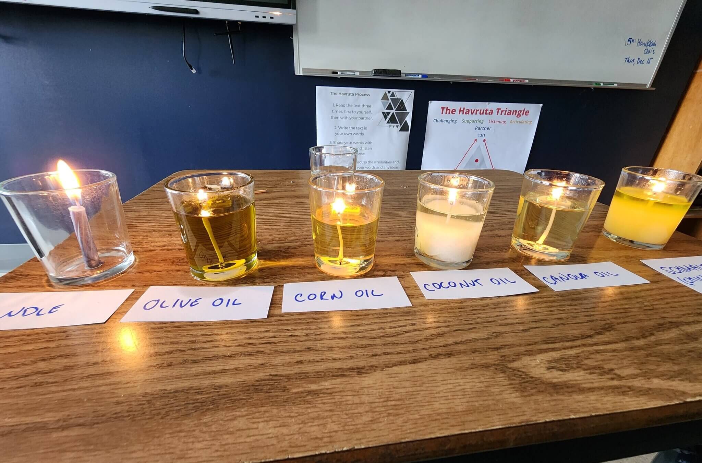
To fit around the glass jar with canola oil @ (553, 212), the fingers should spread 5 cm.
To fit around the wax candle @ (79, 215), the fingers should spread 1 cm.
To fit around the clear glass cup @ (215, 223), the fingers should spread 5 cm.
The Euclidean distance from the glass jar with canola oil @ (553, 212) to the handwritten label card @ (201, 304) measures 25 cm.
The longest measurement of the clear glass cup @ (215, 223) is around 7 cm.
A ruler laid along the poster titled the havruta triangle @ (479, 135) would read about 28 cm.
